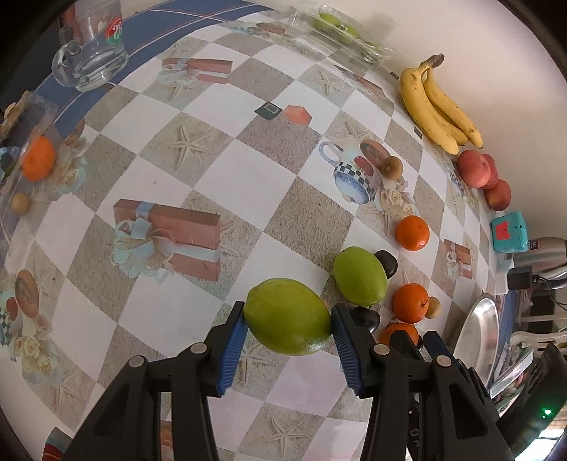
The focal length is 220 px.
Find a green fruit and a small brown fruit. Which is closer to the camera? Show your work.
Green fruit: pixel (286, 316), depth ≈ 9.8 cm
Small brown fruit: pixel (392, 167), depth ≈ 20.2 cm
Comparison: 9.8 < 20.2
Closer to the camera: green fruit
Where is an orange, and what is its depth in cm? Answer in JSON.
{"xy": [412, 231], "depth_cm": 18.8}
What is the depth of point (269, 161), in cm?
17.9
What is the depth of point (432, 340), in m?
0.164
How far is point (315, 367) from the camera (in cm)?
16.3
